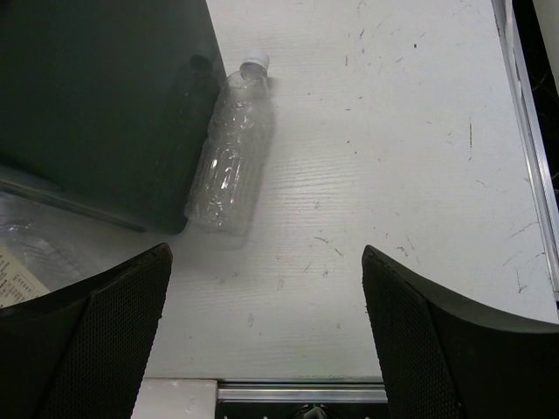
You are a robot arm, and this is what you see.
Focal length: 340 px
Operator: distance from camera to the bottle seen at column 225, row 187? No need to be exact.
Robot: Its depth is about 34 cm.
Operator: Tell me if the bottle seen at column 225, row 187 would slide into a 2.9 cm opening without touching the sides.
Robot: Nope
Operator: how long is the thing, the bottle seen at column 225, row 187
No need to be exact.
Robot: About 21 cm, I think.
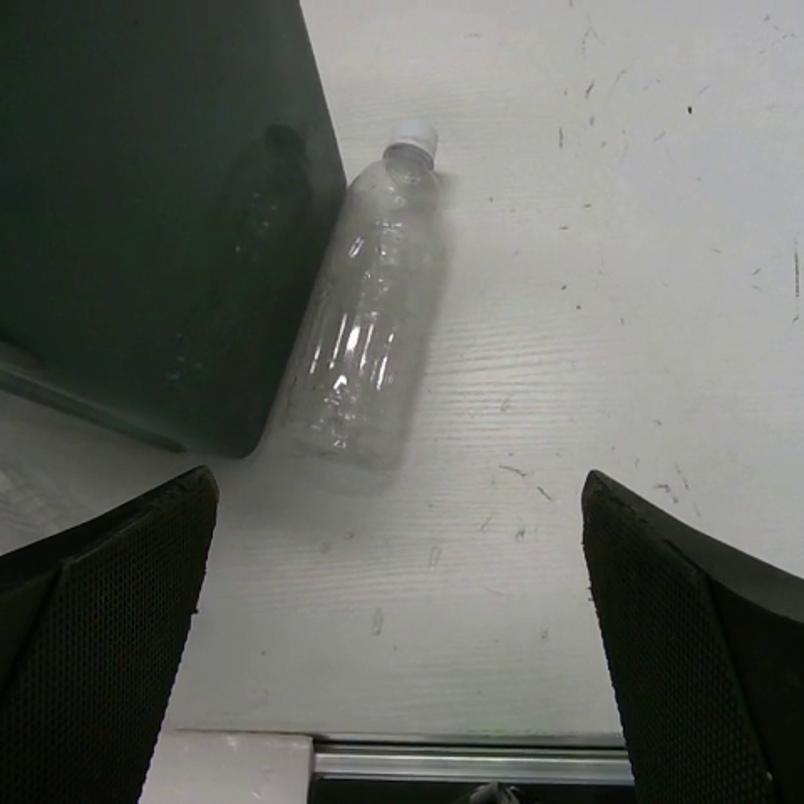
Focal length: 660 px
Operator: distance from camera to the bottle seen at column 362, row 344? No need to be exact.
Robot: Its depth is about 39 cm.
